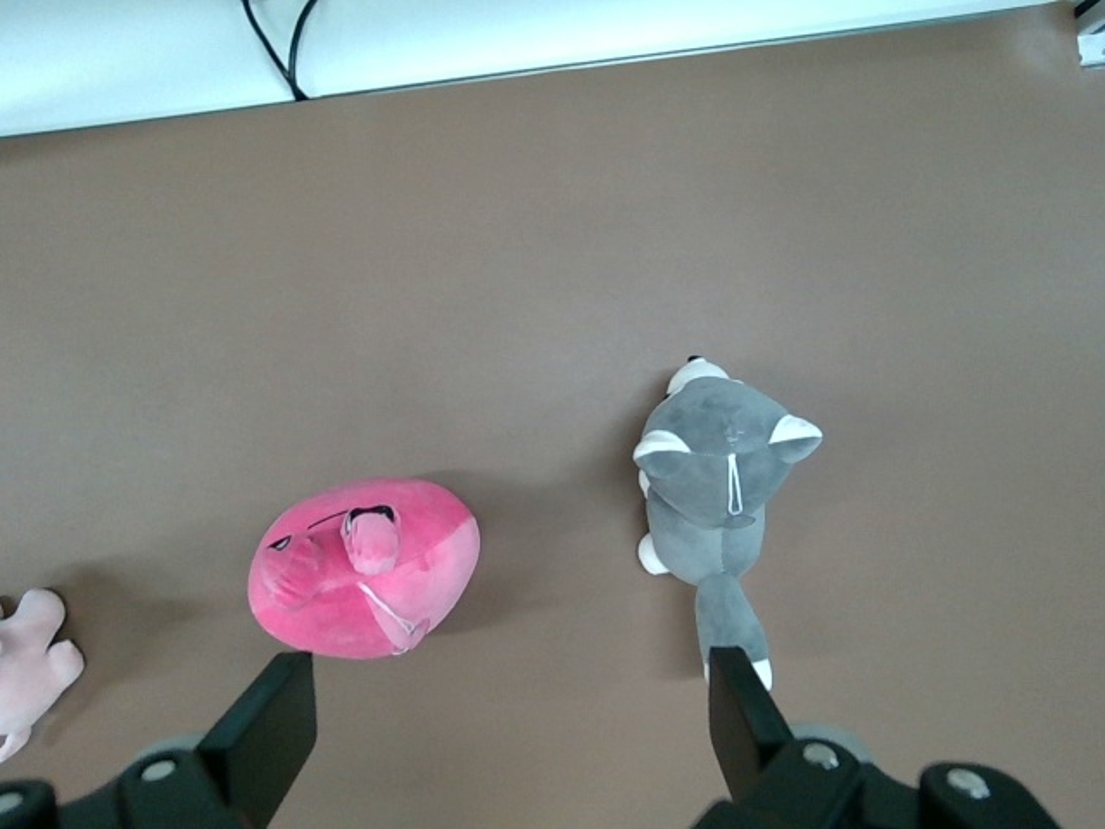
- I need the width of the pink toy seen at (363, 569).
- Approx. 17.5 centimetres.
